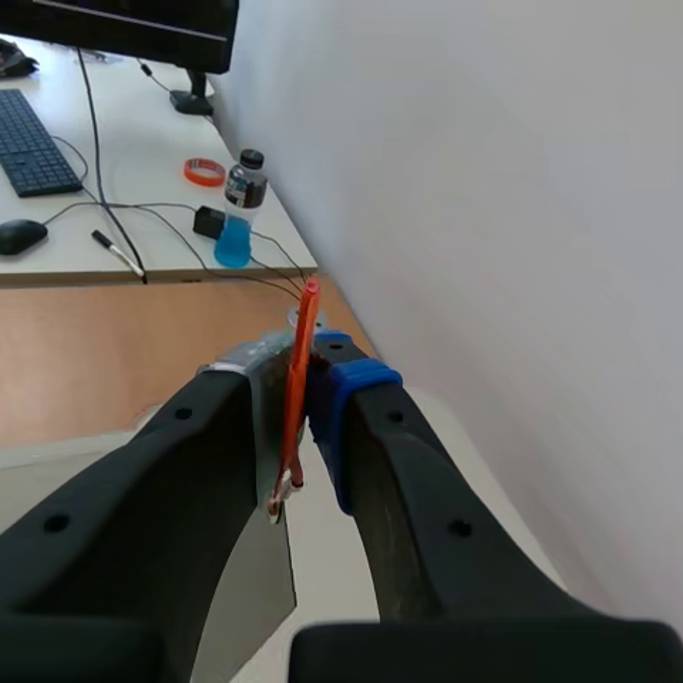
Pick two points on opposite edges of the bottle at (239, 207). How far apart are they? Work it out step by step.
Physical size ≈ 5.9 cm
Opposite edges: (225, 204), (258, 212)
Size in the image = √((258 - 225)² + (212 - 204)²) = 34 px
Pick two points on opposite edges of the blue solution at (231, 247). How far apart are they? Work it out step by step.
Physical size ≈ 9.5 cm
Opposite edges: (231, 215), (231, 266)
Size in the image = 266 - 215 = 51 px
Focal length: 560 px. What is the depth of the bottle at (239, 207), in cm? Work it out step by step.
Depth = focal length × physical size / size in the image = 560 × 5.9 / 34 = 97.2 cm
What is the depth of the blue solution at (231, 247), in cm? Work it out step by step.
Depth = focal length × physical size / size in the image = 560 × 9.5 / 51 = 104.3 cm
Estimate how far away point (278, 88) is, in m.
1.244
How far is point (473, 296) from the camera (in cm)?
79.9
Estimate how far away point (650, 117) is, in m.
0.559
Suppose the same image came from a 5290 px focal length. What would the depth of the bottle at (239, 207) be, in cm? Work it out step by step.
Depth = focal length × physical size / size in the image = 5290 × 5.9 / 34 = 918.0 cm
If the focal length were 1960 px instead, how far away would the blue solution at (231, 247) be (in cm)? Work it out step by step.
Depth = focal length × physical size / size in the image = 1960 × 9.5 / 51 = 365.1 cm
